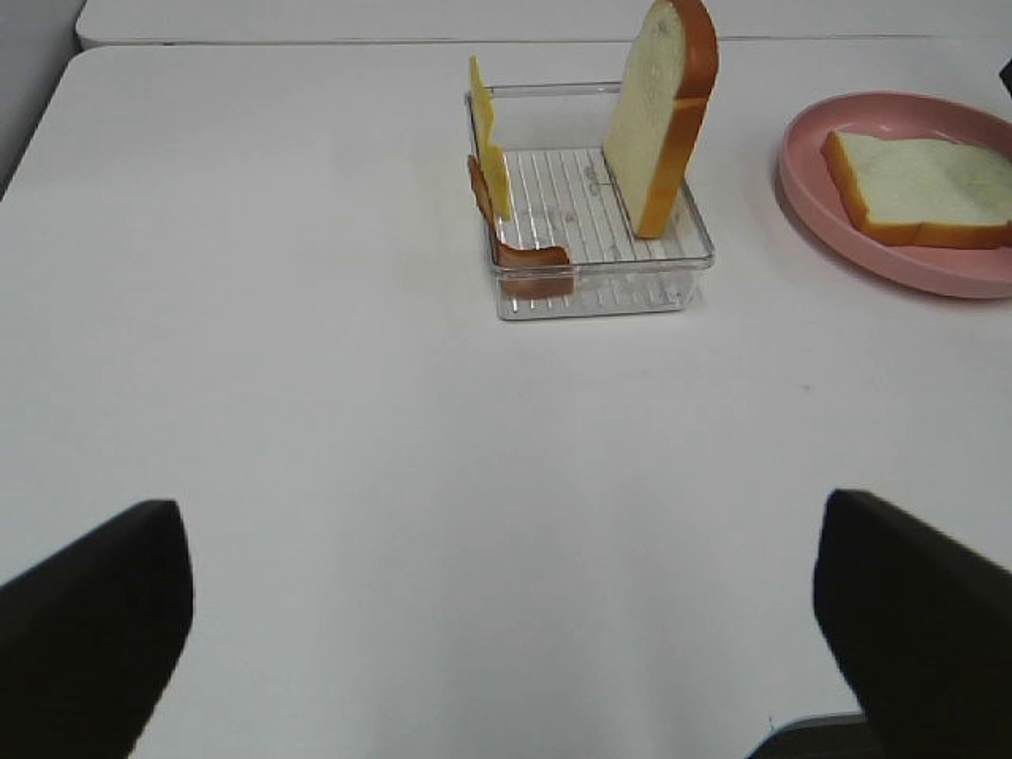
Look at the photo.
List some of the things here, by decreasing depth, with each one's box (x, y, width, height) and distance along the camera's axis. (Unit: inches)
- pink plate: [780, 92, 232, 207], 22.5 in
- bread slice: [822, 131, 190, 117], 21.5 in
- yellow cheese slice: [470, 57, 41, 163], 20.1 in
- bread slice: [604, 0, 114, 237], 18.4 in

